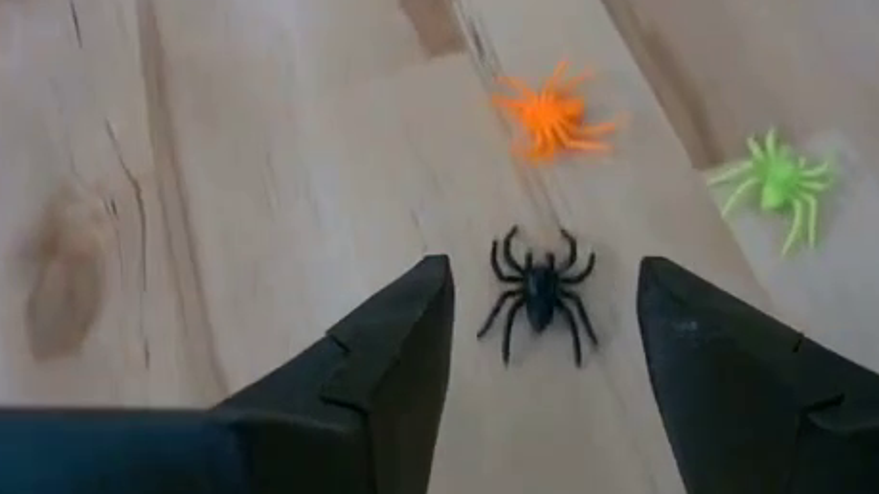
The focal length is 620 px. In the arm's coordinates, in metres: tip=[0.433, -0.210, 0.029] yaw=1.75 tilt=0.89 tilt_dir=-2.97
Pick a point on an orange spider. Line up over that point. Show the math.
Orange spider: at (550, 119)
Spot straight below the gripper: (538, 347)
Offset right in the image ≈ 0.005 m
Offset up in the image ≈ 0.060 m
Image right, in the arm's axes = (cos(yaw), sin(yaw)) = (cos(1.75), sin(1.75)) = (-0.178, 0.984)
Image up, in the arm's axes = (-sin(yaw), cos(yaw)) = (-0.984, -0.178)
Move = offset right × image right + offset up × image up = 0.005 × (-0.178, 0.984) + 0.060 × (-0.984, -0.178) = (-0.060, -0.006) m
Goal = tip + move = (0.433, -0.210) + (-0.060, -0.006) = (0.373, -0.216) m
Length of the move = √((-0.060)² + (-0.006)²) = 0.060 m
Lined up before the move (within 0.02 m)? 0.060 ≥ 0.02, so no
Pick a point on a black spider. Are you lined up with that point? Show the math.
Black spider: at (537, 295)
Spot straight below the gripper: (538, 347)
Offset right in the image ≈ 0.000 m
Offset up in the image ≈ 0.011 m
Image right, in the arm's axes = (cos(yaw), sin(yaw)) = (cos(1.75), sin(1.75)) = (-0.178, 0.984)
Image up, in the arm's axes = (-sin(yaw), cos(yaw)) = (-0.984, -0.178)
Move = offset right × image right + offset up × image up = 0.000 × (-0.178, 0.984) + 0.011 × (-0.984, -0.178) = (-0.011, -0.002) m
Goal = tip + move = (0.433, -0.210) + (-0.011, -0.002) = (0.422, -0.212) m
Length of the move = √((-0.011)² + (-0.002)²) = 0.011 m
Lined up (within 0.02 m)? 0.011 < 0.02, so yes
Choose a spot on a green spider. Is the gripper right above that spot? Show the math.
Green spider: at (774, 180)
Spot straight below the gripper: (538, 347)
Offset right in the image ≈ 0.063 m
Offset up in the image ≈ 0.044 m
Image right, in the arm's axes = (cos(yaw), sin(yaw)) = (cos(1.75), sin(1.75)) = (-0.178, 0.984)
Image up, in the arm's axes = (-sin(yaw), cos(yaw)) = (-0.984, -0.178)
Move = offset right × image right + offset up × image up = 0.063 × (-0.178, 0.984) + 0.044 × (-0.984, -0.178) = (-0.055, 0.054) m
Goal = tip + move = (0.433, -0.210) + (-0.055, 0.054) = (0.378, -0.156) m
Length of the move = √((-0.055)² + 0.054²) = 0.077 m
Lined up (within 0.02 m)? 0.077 ≥ 0.02, so no
